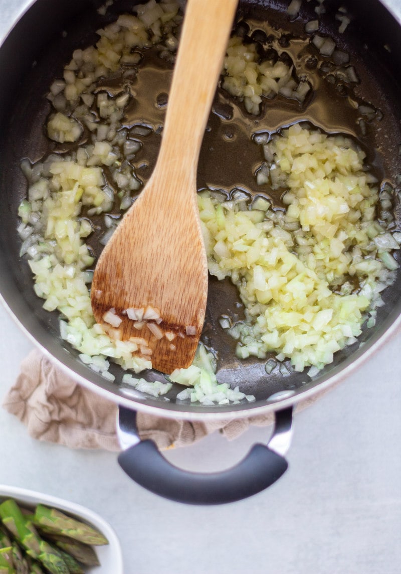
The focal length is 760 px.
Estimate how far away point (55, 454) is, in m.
0.56
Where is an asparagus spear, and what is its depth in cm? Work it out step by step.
Location: (66, 526)
Endpoints: (35, 513), (108, 542)
Apparent size = √((108 - 35)² + (542 - 513)²) = 79 px
True size ≈ 5.5 cm
Depth = focal length × true size / apparent size = 760 × 5.5 / 79 = 52.9 cm
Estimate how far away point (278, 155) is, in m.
0.54
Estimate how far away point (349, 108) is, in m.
0.55
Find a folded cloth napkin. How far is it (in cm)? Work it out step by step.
Location: (96, 412)
Endpoints: (5, 398), (310, 403)
Apparent size = √((310 - 5)² + (403 - 398)²) = 305 px
True size ≈ 21.7 cm
Depth = focal length × true size / apparent size = 760 × 21.7 / 305 = 54.1 cm
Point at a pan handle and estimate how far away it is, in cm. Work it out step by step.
Location: (213, 482)
Endpoints: (123, 468), (286, 465)
Apparent size = √((286 - 123)² + (468 - 465)²) = 163 px
True size ≈ 10.3 cm
Depth = focal length × true size / apparent size = 760 × 10.3 / 163 = 48.0 cm
